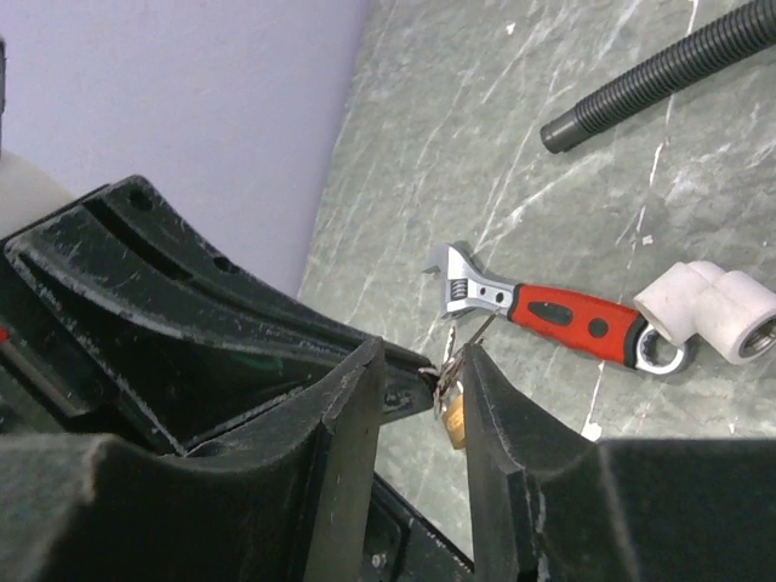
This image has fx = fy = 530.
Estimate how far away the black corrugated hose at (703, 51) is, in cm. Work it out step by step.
True size ≈ 2.6 cm
Edges: (694, 32), (713, 73)
Size in pixels = √((713 - 694)² + (73 - 32)²) = 45 px
Depth = focal length × true size / size in pixels = 530 × 2.6 / 45 = 30.6 cm
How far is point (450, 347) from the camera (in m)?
0.416
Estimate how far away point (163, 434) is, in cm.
16.0
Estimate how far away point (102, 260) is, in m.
0.147
